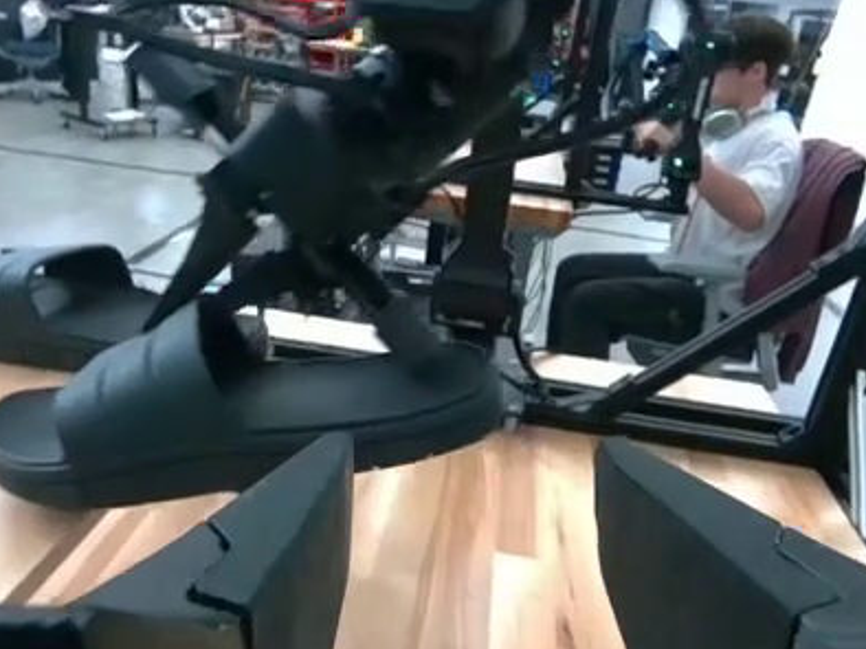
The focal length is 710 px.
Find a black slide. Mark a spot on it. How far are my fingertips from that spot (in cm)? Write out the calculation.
Where the fingertips would meet: at (486, 471), depth ≈ 11.0 cm
Black slide: at (42, 306), depth ≈ 43.5 cm
Ahead = object depth − fingertip depth = 43.5 − 11.0 = 32.5 cm
Right of the fingertips ≈ -24.2 cm
Down from the fingertips ≈ -4.4 cm
Distance = √(ahead² + right² + down²) = √(32.5² + (-24.2)² + (-4.4)²) = 40.8 cm
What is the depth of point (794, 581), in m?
0.063
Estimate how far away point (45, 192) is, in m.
4.036
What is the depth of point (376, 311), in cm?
33.1
